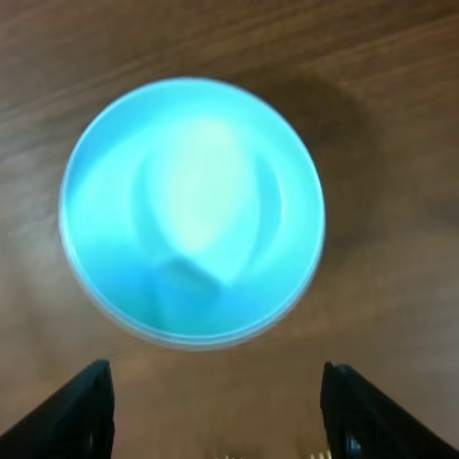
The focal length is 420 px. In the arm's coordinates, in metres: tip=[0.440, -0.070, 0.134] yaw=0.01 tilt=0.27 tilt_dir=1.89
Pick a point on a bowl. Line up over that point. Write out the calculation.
Bowl: pixel (194, 212)
Where the gripper would land: (250, 245)
Offset right in the image ~ -0.033 m
Offset up in the image ~ 0.018 m
Image right, in the arm's axes = (cos(yaw), sin(yaw)) = (cos(0.01), sin(0.01)) = (1.000, 0.010)
Image up, in the arm's axes = (-sin(yaw), cos(yaw)) = (-0.010, 1.000)
Move = offset right * image right + offset up * image up = -0.033 * (1.000, 0.010) + 0.018 * (-0.010, 1.000) = (-0.033, 0.018) m
New position = tip + move = (0.440, -0.070) + (-0.033, 0.018) = (0.407, -0.052) m
Distance to move = sqrt((-0.033)**2 + 0.018**2) = 0.038 m
Lined up already (within 0.02 m)? 0.038 >= 0.02, so no
